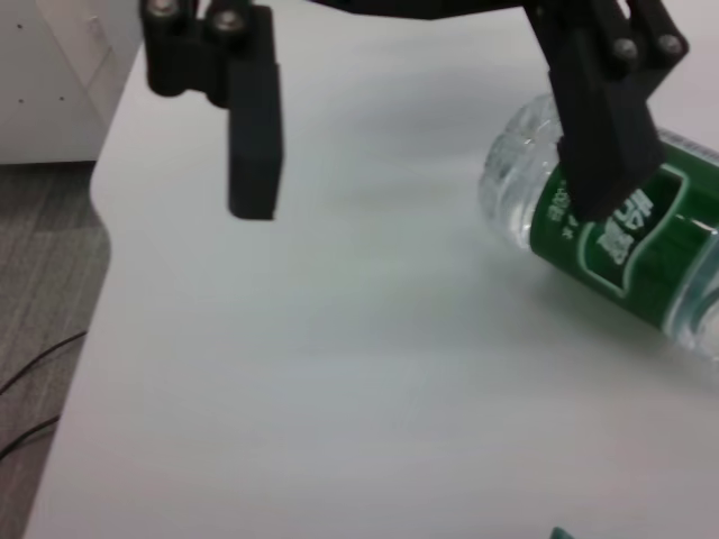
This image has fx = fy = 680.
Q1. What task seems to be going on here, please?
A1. Possibly reaching to pick something up

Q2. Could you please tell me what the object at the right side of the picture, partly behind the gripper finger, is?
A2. A plastic bottle with a green label

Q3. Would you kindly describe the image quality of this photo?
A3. The photo is somewhat soft and grainy, with a bright, washed-out white surface.

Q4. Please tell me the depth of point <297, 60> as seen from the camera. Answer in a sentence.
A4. The photo places point <297, 60> at a depth of 38.5cm.

